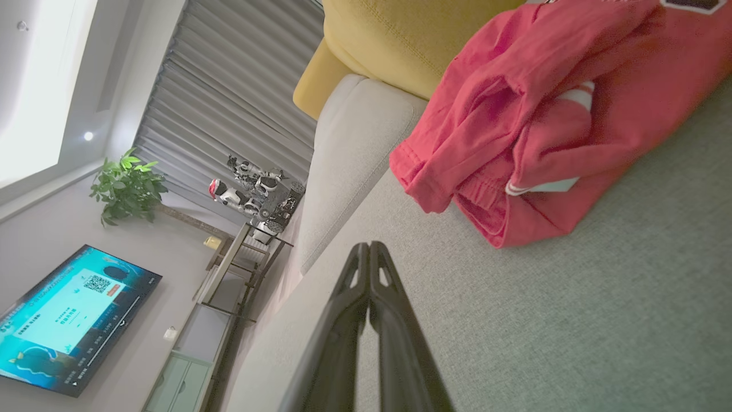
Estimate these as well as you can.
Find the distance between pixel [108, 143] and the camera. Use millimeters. Approx. 3463 mm
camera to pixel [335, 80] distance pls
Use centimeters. Approx. 261.1 cm
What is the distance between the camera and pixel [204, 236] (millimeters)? Approx. 3494 mm
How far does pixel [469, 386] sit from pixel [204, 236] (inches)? Approx. 154.5 in
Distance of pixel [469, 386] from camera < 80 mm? Nope
